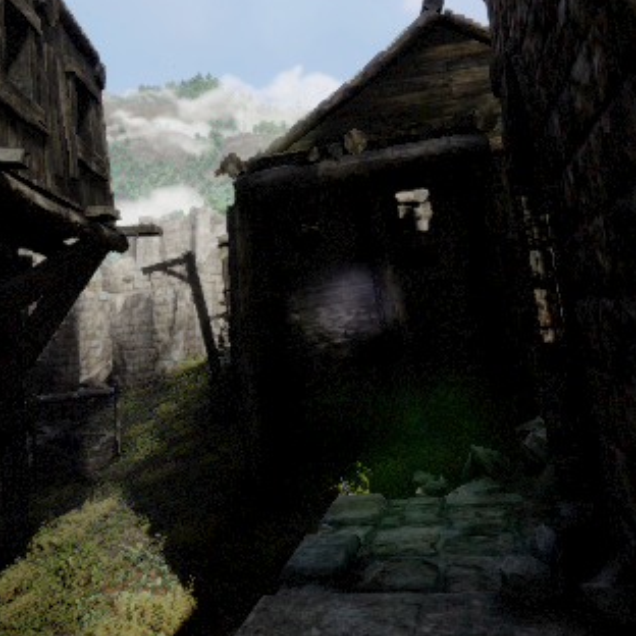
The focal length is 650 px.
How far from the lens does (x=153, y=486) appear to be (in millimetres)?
13835

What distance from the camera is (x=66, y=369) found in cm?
2479

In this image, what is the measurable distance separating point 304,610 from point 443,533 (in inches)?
73.9

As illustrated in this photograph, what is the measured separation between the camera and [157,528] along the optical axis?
1129cm

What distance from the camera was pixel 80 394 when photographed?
17820 mm

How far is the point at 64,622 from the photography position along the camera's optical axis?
835 cm

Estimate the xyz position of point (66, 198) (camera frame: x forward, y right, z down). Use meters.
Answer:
(7.50, -2.97, -1.43)

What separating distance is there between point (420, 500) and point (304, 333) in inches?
249

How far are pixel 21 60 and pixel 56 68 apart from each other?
1042 millimetres

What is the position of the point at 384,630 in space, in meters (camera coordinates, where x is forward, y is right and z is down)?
(4.28, 0.39, 1.80)

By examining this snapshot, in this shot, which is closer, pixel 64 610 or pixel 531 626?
pixel 531 626

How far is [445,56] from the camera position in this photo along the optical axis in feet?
43.2

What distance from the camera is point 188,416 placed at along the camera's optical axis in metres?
20.2

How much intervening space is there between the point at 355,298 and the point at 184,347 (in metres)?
20.9

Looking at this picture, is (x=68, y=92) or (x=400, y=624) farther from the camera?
(x=68, y=92)

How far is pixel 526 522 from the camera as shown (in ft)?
20.4

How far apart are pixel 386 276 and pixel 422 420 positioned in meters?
2.76

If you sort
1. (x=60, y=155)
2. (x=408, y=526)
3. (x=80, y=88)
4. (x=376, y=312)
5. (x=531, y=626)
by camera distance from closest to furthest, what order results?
(x=531, y=626) → (x=408, y=526) → (x=60, y=155) → (x=80, y=88) → (x=376, y=312)

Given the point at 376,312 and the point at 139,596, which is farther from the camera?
the point at 376,312

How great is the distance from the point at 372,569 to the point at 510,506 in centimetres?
199

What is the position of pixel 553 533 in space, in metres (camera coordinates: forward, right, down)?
(4.98, 1.66, 1.46)

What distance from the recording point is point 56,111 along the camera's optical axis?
25.0ft

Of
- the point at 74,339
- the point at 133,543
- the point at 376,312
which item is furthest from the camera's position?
the point at 74,339
